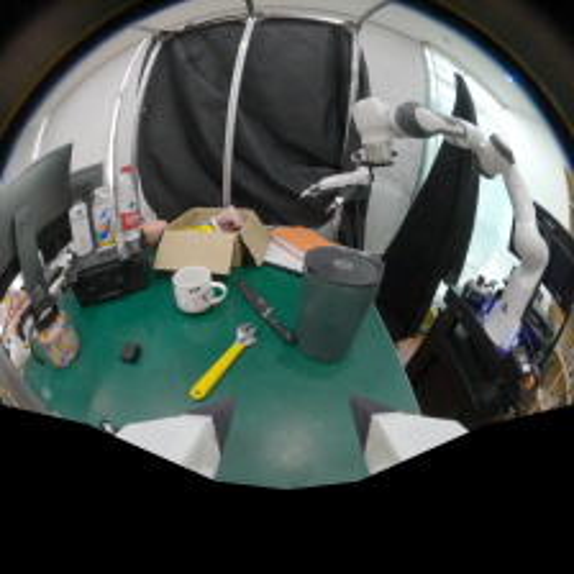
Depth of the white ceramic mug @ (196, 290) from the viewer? 44 cm
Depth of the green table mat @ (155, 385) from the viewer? 32 cm
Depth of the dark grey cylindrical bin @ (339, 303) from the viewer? 33 cm
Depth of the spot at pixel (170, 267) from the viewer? 56 cm
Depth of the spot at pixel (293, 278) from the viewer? 67 cm
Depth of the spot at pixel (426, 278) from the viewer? 115 cm
